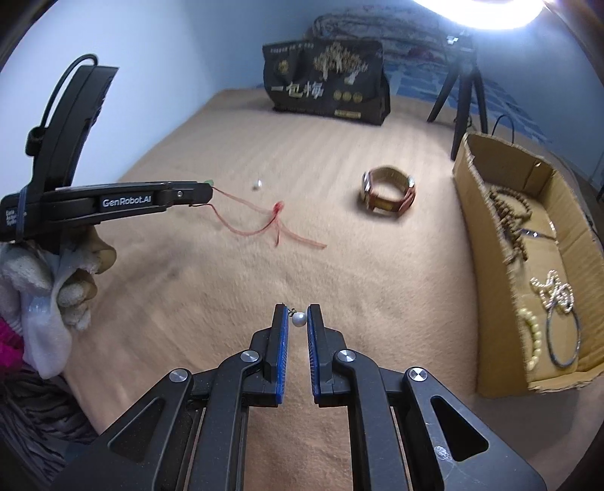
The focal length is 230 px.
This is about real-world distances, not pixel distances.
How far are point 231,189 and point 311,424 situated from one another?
0.264 m

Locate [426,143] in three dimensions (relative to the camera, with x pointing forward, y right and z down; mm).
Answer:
(286, 196, -163)

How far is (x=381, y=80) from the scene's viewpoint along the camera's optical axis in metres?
0.269

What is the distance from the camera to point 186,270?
21.7 cm

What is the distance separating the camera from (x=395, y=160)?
26.6 centimetres

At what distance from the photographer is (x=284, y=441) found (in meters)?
0.121

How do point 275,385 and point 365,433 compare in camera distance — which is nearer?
point 365,433

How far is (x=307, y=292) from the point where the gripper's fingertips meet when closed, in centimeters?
5.5

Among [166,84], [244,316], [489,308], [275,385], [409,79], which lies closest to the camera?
[275,385]

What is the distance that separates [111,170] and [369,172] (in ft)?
1.692

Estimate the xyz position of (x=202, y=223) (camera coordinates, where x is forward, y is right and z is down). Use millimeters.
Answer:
(252, -110, -32)

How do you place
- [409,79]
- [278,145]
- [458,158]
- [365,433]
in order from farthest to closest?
[409,79]
[278,145]
[458,158]
[365,433]

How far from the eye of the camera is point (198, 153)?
35.7 centimetres

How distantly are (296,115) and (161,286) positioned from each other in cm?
36.9

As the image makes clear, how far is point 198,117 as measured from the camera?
1.591 feet

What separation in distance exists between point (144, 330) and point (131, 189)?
0.509ft

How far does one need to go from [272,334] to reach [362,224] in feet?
0.502

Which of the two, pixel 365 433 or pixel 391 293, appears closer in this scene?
pixel 365 433

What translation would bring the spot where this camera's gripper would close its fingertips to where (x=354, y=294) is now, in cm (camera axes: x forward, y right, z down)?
(4.6, 4.3, -0.3)

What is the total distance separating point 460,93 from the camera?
0.210 meters

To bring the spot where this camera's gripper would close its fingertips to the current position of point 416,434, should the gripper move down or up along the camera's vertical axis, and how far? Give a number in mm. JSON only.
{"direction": "down", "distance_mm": 18}

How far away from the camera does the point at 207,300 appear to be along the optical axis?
19.5cm

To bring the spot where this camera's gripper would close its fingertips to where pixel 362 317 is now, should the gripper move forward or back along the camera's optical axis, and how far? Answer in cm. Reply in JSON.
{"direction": "forward", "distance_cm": 3.5}

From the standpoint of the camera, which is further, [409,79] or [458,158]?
[409,79]

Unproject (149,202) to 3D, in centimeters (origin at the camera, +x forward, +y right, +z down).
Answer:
(11.5, -8.7, -2.9)

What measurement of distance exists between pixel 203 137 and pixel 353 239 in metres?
0.376

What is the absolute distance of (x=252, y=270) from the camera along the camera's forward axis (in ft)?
0.670
